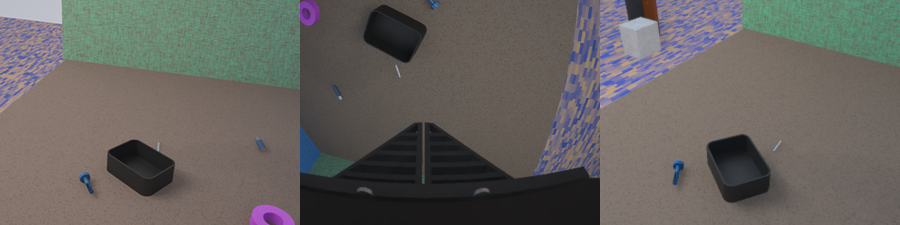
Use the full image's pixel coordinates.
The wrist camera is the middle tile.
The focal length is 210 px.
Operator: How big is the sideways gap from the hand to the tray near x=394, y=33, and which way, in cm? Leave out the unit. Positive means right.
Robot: -6.5
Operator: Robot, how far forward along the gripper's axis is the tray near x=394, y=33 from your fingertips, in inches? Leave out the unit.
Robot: 13.8
